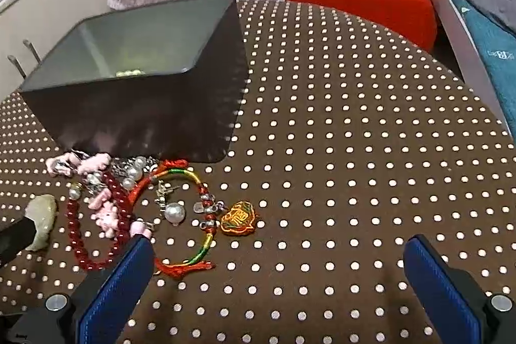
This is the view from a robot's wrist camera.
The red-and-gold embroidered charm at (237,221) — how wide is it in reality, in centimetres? Side to side, the width of the red-and-gold embroidered charm at (237,221) is about 1.8 centimetres.
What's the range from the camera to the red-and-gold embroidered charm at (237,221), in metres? The red-and-gold embroidered charm at (237,221) is at a depth of 0.152 metres.
